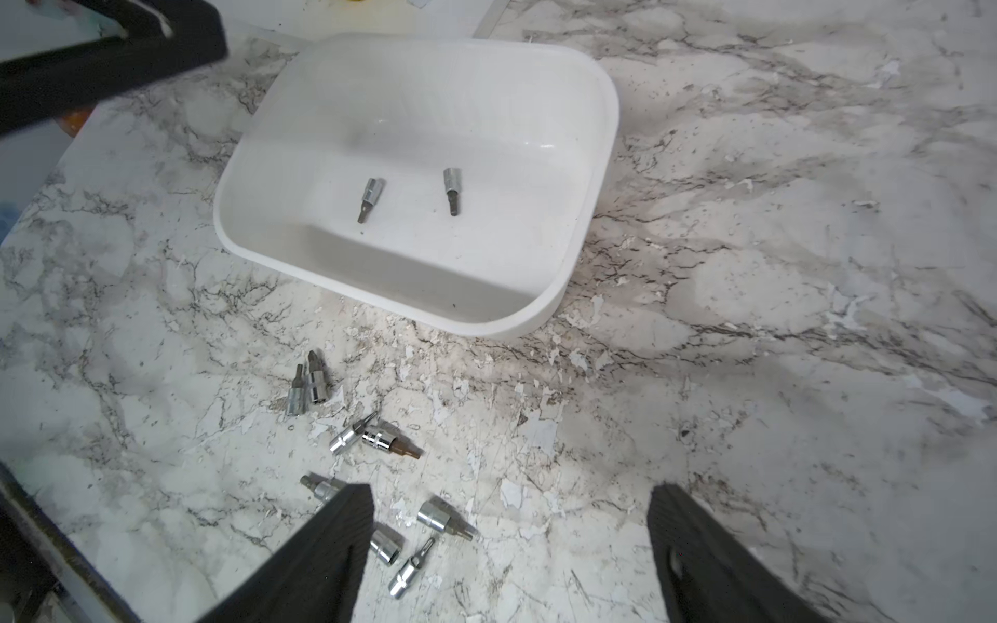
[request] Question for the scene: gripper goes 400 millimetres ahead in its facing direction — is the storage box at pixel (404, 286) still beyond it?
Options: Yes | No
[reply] No
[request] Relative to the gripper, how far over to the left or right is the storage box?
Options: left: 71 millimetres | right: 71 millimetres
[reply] left: 71 millimetres
